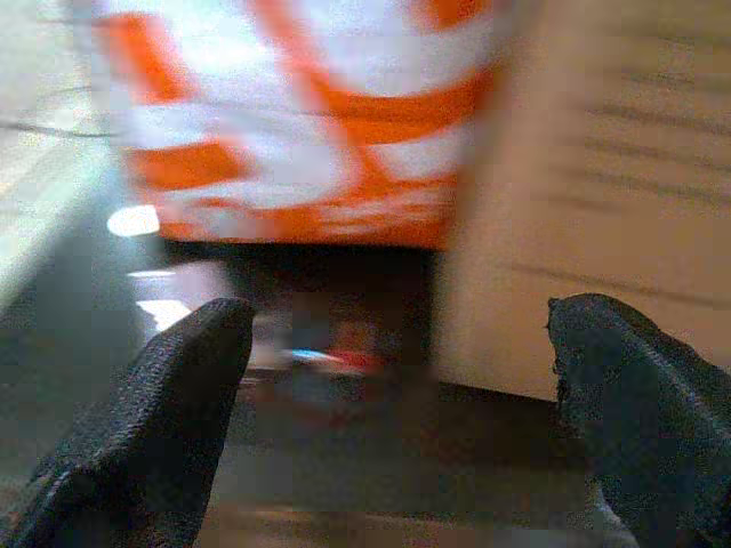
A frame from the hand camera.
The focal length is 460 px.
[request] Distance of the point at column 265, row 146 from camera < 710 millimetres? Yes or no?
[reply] Yes
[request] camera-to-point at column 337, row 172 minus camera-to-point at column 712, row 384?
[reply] Roughly 255 millimetres
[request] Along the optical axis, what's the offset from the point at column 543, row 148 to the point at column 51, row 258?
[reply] Roughly 199 millimetres
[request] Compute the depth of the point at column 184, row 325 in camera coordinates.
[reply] Roughly 83 millimetres
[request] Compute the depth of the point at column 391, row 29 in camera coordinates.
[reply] Roughly 257 millimetres
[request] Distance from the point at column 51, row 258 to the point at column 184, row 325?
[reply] Roughly 381 millimetres
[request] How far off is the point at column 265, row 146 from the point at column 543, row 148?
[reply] Roughly 191 millimetres
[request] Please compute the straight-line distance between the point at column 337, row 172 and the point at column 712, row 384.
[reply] Roughly 277 millimetres
